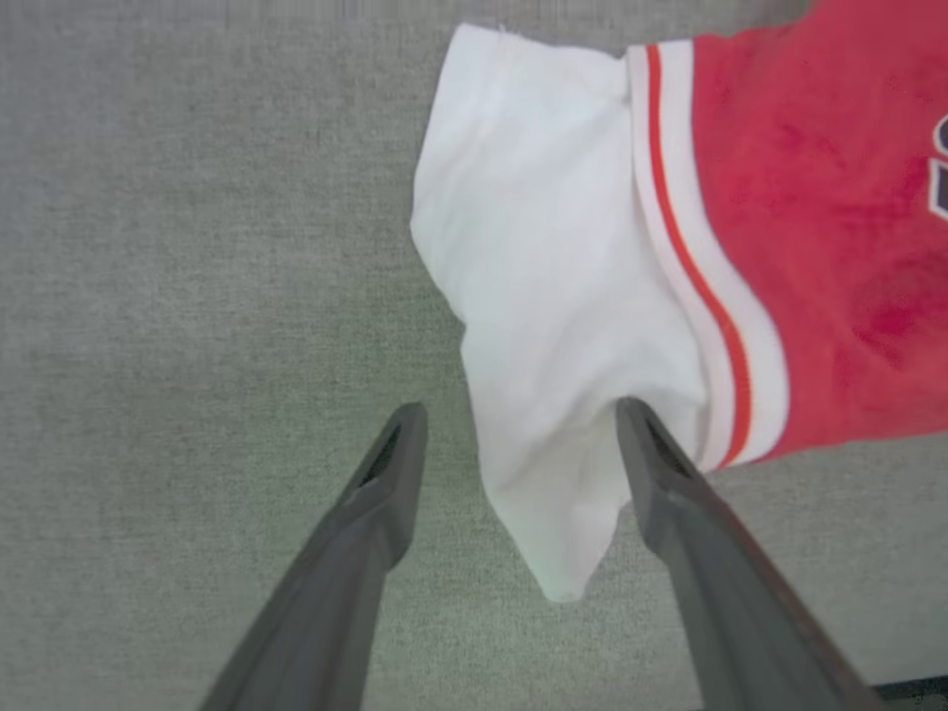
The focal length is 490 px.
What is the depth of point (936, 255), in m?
0.132
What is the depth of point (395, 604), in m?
0.156
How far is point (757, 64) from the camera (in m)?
0.131
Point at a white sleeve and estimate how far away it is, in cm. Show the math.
Position in the image: (538, 296)
Endpoints: (464, 326), (663, 276)
Size in the image = √((663 − 464)² + (326 − 276)²) = 205 px
Actual size ≈ 5.7 cm
Depth = focal length × actual size / size in the image = 490 × 5.7 / 205 = 13.6 cm
